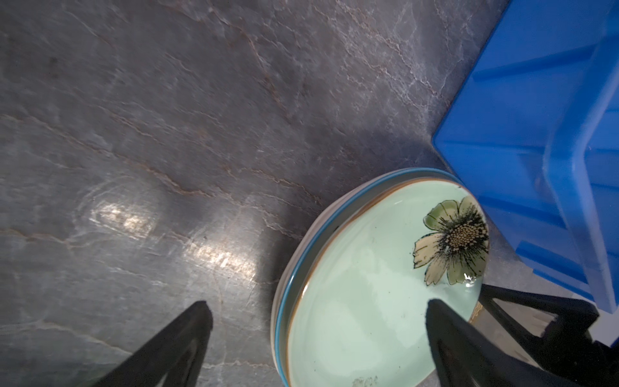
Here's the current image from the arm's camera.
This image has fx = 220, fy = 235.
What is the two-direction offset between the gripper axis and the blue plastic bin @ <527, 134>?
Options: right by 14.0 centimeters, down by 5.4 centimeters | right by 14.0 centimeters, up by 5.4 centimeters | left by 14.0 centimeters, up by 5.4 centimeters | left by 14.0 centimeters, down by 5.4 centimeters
right by 14.0 centimeters, up by 5.4 centimeters
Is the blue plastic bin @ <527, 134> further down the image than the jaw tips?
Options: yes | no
no
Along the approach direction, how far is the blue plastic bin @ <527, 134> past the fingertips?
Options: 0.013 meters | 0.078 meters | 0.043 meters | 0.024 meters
0.078 meters
